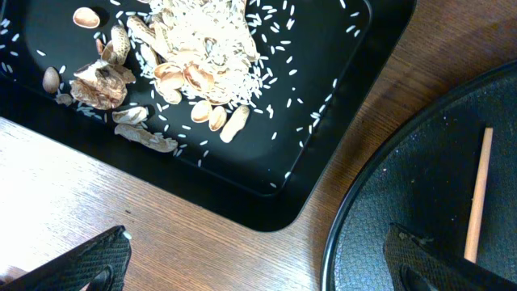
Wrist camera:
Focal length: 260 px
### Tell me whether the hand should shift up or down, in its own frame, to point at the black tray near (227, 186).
The gripper should go down.

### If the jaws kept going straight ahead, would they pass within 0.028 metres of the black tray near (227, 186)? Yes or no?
no

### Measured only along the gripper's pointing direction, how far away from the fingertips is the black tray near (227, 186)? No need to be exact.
The black tray near (227, 186) is 0.11 metres ahead.

